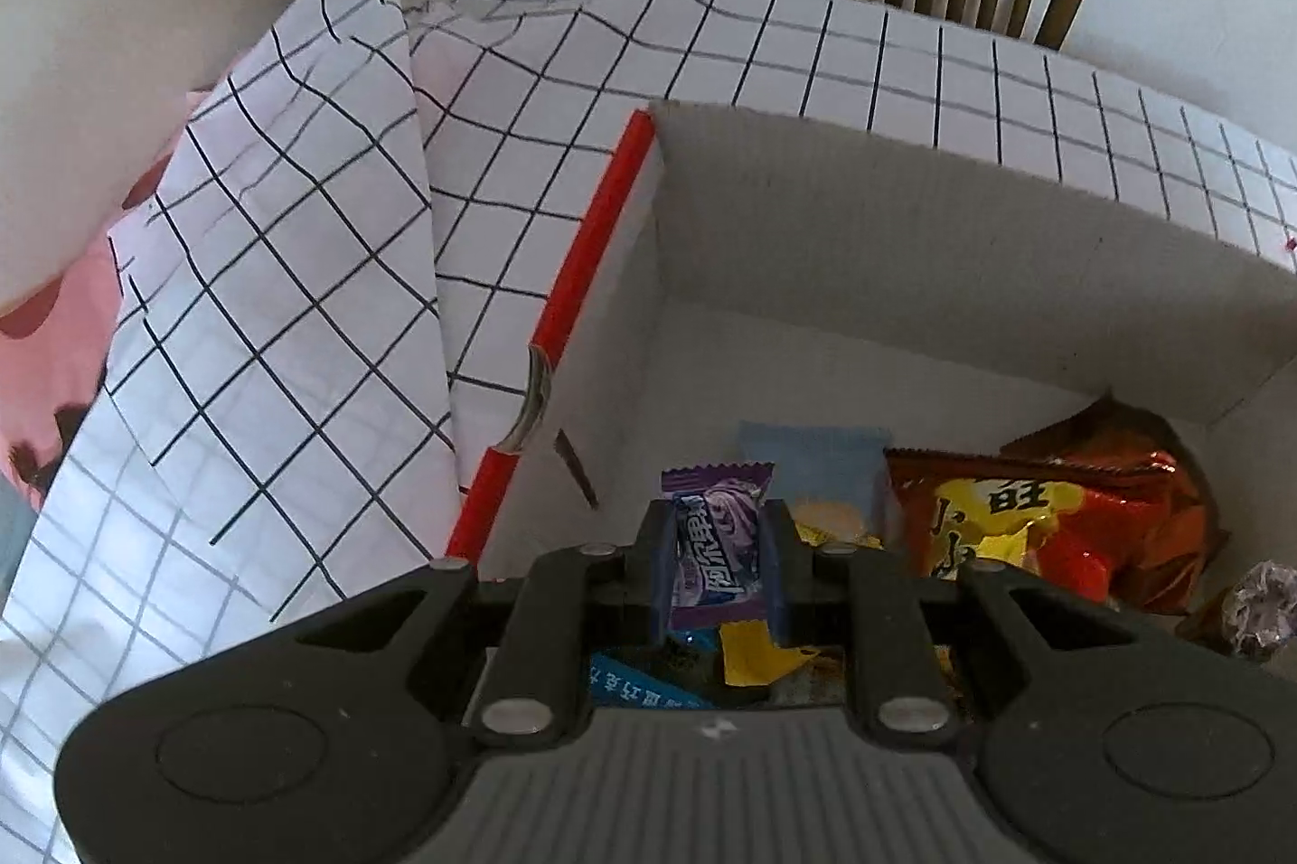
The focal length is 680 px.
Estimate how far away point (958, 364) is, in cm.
27.7
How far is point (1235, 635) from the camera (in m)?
0.126
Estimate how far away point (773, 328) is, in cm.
28.4
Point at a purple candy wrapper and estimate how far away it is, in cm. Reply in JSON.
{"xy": [715, 502], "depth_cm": 14.7}
